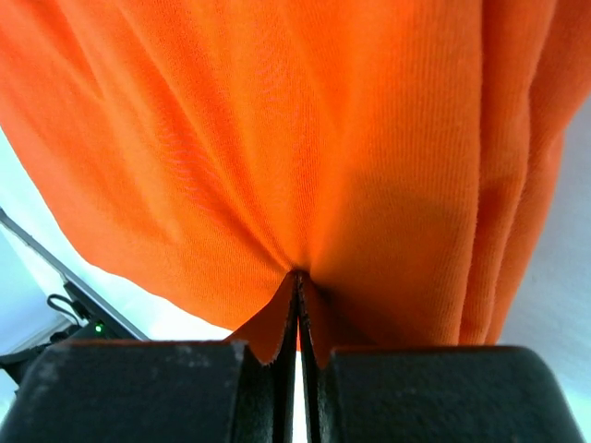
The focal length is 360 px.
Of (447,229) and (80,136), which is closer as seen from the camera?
(447,229)

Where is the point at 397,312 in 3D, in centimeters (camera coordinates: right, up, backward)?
(2.9, -2.7, -11.3)

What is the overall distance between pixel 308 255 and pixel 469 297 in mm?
55

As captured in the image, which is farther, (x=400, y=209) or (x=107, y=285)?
(x=107, y=285)

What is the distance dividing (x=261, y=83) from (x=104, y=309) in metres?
0.473

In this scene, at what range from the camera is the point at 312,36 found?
0.300ft

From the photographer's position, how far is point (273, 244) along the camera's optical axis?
14.3cm

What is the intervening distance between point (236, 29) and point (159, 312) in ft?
0.978

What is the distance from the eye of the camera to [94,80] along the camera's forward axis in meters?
0.164

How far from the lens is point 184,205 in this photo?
15.8 centimetres

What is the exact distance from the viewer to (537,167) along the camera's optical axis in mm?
82

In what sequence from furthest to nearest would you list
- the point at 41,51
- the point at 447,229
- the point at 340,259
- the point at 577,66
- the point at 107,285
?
the point at 107,285, the point at 41,51, the point at 340,259, the point at 447,229, the point at 577,66

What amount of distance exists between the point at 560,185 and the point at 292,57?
2.95 inches

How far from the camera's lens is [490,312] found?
106 mm

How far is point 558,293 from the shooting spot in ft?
0.316

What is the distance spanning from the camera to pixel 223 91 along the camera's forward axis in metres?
0.122

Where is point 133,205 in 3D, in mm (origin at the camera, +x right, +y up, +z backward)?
(-89, 12, -191)

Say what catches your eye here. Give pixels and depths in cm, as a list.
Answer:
- orange t-shirt (277, 138): 11.7 cm
